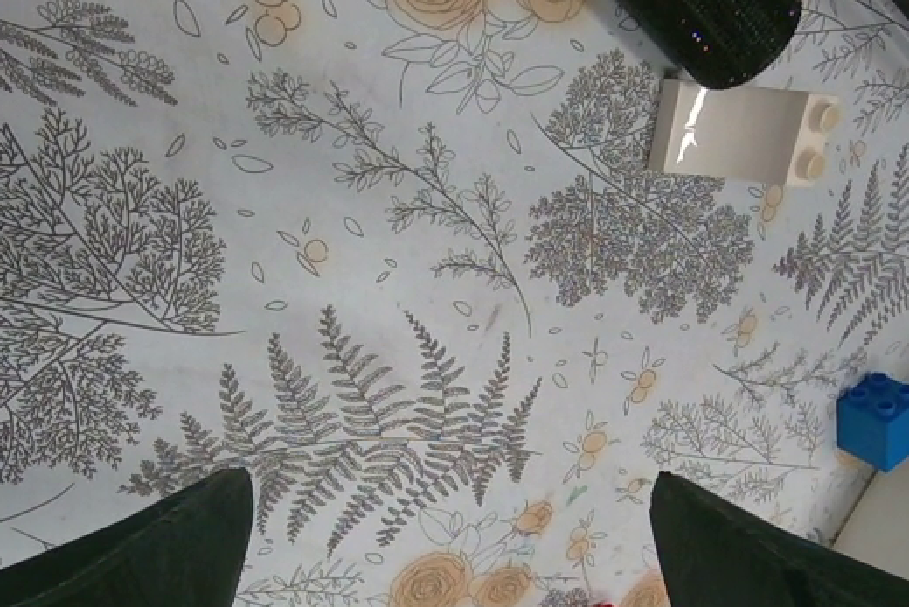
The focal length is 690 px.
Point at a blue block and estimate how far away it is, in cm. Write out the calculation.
Location: (881, 415)
Endpoints: (862, 458), (899, 383)
Span in the image = sqrt((899 - 862)**2 + (458 - 383)**2) = 84 px
Real span ~ 4.6 cm
Distance from the camera = focal length * real span / span in the image = 690 * 4.6 / 84 = 37.8 cm
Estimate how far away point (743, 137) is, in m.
0.245
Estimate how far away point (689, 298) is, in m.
0.299
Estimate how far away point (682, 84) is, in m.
0.240
